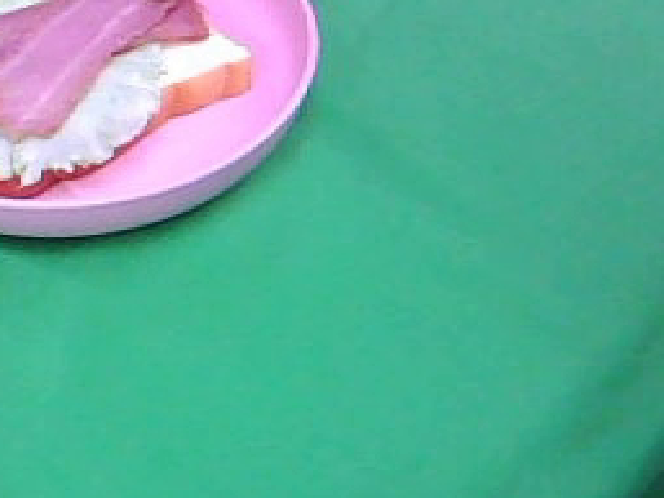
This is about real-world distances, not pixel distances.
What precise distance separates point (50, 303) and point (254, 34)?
16.4cm

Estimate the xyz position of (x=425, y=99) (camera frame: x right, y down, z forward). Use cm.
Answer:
(3.9, -6.4, 56.0)

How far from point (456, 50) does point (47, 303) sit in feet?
0.749

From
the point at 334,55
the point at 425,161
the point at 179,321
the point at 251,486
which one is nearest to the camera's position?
the point at 251,486

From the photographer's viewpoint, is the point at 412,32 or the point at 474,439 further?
the point at 412,32

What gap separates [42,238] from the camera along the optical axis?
48.2 centimetres

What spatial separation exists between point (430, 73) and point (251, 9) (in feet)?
0.271

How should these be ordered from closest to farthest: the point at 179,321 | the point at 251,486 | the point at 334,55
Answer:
the point at 251,486 → the point at 179,321 → the point at 334,55

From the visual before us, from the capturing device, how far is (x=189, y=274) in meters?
0.478

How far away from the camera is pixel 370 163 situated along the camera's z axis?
529 mm

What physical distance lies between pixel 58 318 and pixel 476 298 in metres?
0.155

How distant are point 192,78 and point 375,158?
0.082 m

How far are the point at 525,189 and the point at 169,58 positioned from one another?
153 mm

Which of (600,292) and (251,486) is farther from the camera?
(600,292)

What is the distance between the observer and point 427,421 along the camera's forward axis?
44.4cm

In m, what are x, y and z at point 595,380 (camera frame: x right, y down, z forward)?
(0.092, 0.047, 0.469)

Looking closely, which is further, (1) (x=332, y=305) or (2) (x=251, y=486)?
(1) (x=332, y=305)

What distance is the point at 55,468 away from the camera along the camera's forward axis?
16.23 inches

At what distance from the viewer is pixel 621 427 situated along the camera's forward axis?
18.16 inches

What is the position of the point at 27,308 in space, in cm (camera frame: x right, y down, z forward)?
(-11.1, 2.2, 45.8)

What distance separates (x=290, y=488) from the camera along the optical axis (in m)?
0.419

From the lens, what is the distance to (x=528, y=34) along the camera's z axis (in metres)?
0.598

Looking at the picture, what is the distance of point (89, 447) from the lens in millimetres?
419
